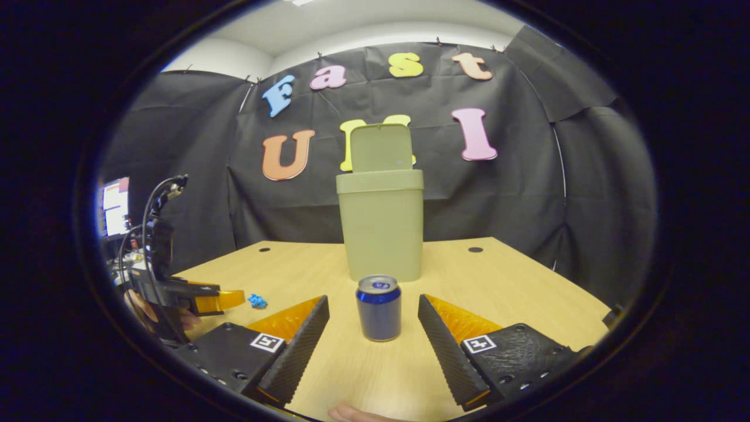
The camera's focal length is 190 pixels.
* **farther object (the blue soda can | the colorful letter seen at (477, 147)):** the colorful letter
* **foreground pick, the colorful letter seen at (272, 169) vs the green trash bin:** the green trash bin
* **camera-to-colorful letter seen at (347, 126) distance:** 84.4 cm
